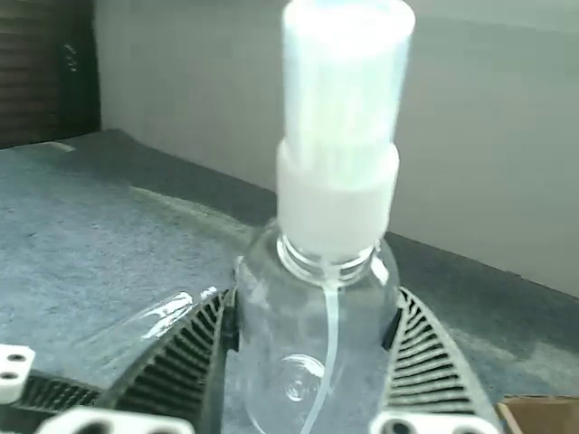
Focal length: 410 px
From where this photo was taken, how far away is pixel (167,363)?
About 9 centimeters

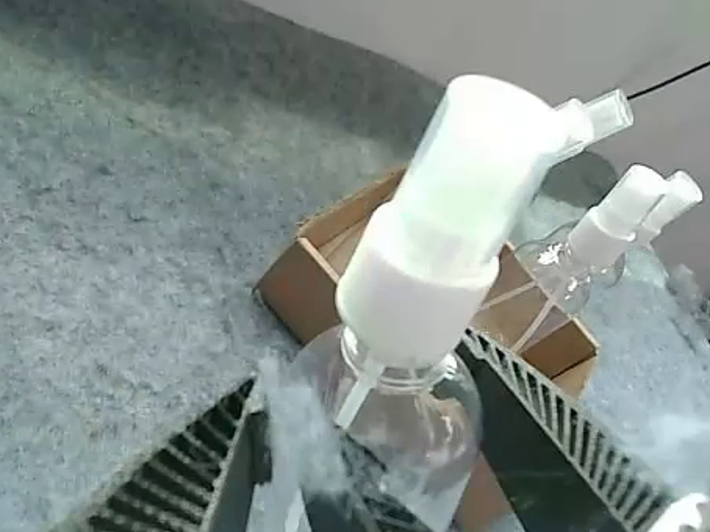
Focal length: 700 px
From where this photo was taken, how far away is pixel (96,196)?
About 30 centimeters

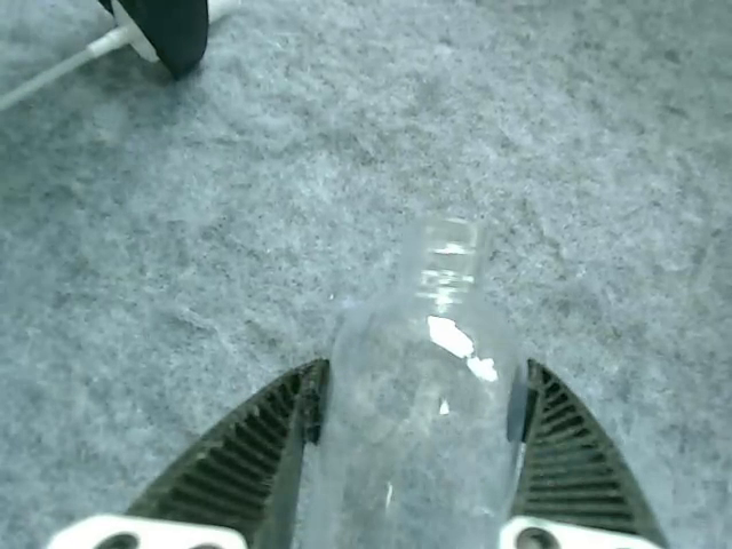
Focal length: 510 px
From where this photo was taken, how far away is pixel (85,410)?
About 14 centimeters

